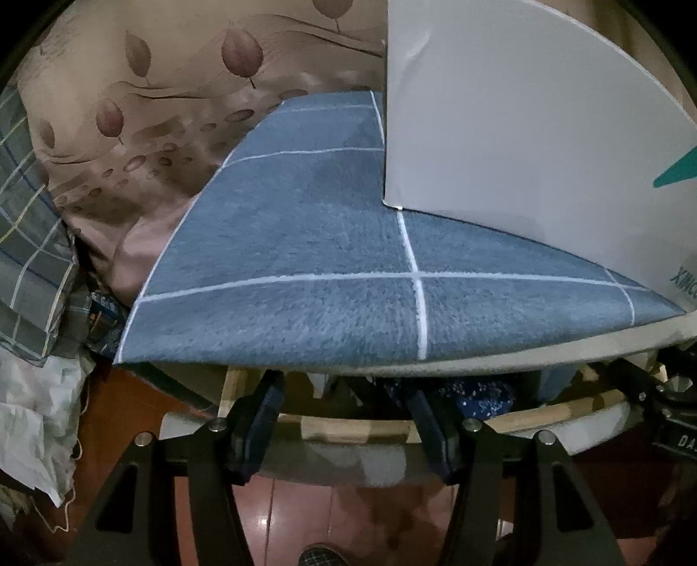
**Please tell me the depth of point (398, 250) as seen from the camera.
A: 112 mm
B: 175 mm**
A

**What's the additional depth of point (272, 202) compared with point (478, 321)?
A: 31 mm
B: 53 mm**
B

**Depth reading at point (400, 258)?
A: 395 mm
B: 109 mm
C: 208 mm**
B

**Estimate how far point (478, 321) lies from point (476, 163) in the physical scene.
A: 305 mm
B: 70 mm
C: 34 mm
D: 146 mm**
B

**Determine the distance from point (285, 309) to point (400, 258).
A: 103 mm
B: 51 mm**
B

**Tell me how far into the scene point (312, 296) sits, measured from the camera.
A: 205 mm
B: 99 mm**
B

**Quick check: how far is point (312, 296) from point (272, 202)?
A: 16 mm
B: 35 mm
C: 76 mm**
C

